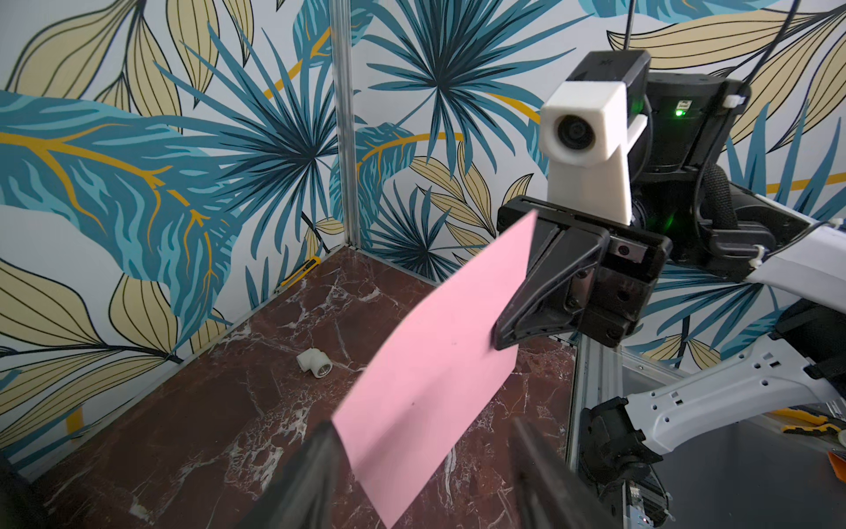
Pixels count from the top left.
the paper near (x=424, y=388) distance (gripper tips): 0.026 meters
